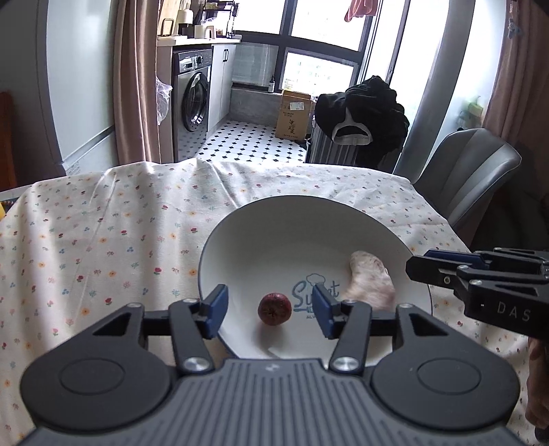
### Could you estimate how far the spot at pixel (474, 184) is from the camera? Use centimetres. Digits only.
74.5

### Is it the case that the white plate at pixel (309, 220) lies farther from the camera than the spot at pixel (288, 114)?
no

### I want to know how far the floral tablecloth at pixel (103, 240) is from the grey chair at pixel (470, 178). Use centimetres. Digits only.
116.6

### So how far away from us is the floral tablecloth at pixel (103, 240) in this picture? Use centimetres. Digits only.
23.5

### Which of the small dark red round fruit at pixel (275, 308) and the grey chair at pixel (470, 178) is at the front, depth-wise?
small dark red round fruit

### Depth estimate for the spot at pixel (425, 163), please. Use centimetres. Digits only.
108.1

### How much distance separates the camera from the spot at pixel (161, 266)? Use centimetres. Digits only.
21.7

### closest to cam between the spot at pixel (191, 73) and the spot at pixel (129, 199)?
spot at pixel (129, 199)

